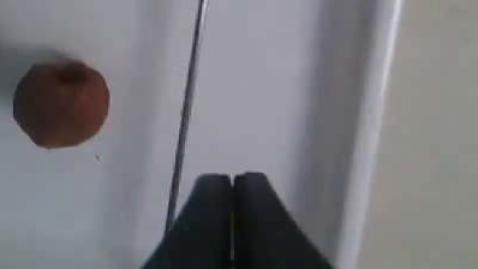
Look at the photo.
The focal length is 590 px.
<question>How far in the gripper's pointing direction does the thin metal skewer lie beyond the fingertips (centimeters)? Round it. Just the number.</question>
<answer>6</answer>
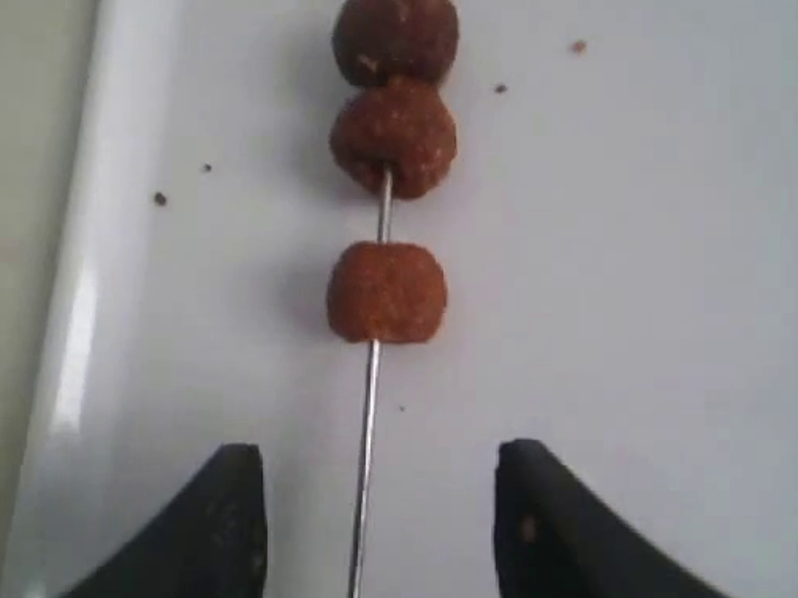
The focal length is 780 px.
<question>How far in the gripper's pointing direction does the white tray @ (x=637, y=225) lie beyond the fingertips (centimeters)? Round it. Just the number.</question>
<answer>6</answer>
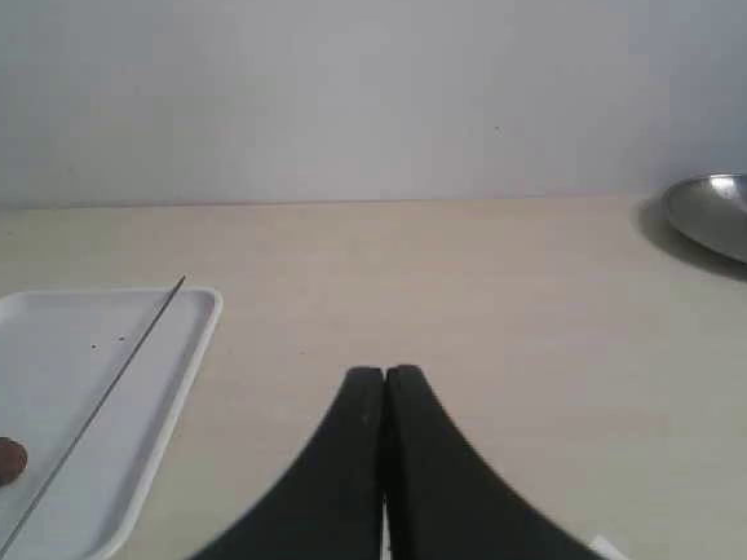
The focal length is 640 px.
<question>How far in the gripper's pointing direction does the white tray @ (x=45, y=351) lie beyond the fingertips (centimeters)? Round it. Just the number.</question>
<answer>32</answer>
